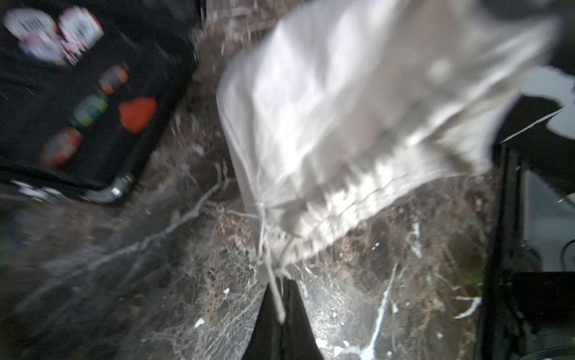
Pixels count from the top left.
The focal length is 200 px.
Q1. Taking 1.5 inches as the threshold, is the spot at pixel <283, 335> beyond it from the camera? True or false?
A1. True

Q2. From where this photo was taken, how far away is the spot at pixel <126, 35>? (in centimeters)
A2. Roughly 25 centimeters

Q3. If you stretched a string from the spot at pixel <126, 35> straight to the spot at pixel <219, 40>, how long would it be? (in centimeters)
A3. Roughly 12 centimeters

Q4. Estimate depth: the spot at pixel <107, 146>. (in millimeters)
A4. Roughly 194 millimeters

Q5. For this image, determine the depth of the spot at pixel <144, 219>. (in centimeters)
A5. Roughly 19 centimeters

